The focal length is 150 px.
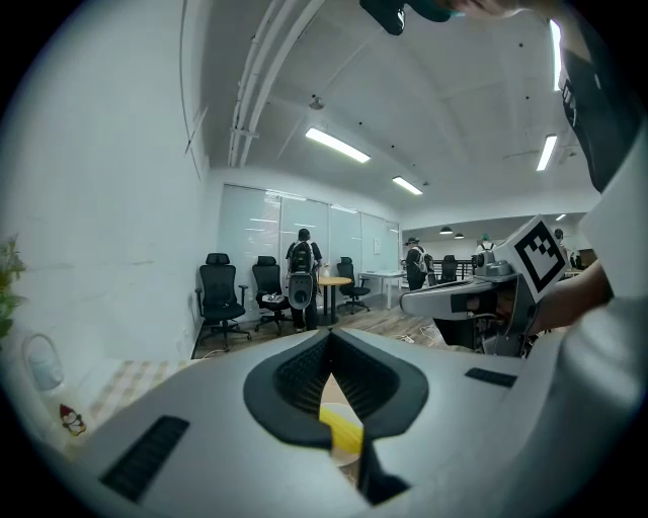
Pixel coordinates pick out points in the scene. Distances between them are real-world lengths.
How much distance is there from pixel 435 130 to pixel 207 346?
17.108ft

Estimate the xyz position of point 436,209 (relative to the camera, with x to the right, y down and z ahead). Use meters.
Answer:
(3.367, -1.337, 3.955)

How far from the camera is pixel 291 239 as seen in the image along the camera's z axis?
288.1 centimetres

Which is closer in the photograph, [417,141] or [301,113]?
[301,113]

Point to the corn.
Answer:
[343,426]

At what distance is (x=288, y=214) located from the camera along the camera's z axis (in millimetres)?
2870

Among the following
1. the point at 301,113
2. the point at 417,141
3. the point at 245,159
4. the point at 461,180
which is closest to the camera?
the point at 301,113

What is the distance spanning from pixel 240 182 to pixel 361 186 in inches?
117.09

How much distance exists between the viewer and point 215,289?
1.798m

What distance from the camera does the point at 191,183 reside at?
1300 mm

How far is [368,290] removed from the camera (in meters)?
3.098

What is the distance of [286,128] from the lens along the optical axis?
2220 mm

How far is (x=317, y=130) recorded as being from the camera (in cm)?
174.9

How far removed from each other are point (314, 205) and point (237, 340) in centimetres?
282.3

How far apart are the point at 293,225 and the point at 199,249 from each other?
5.522ft

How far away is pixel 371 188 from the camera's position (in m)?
4.067

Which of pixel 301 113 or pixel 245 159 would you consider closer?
pixel 301 113

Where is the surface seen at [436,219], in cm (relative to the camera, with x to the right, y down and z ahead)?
(332.7, -104.7, 394.3)
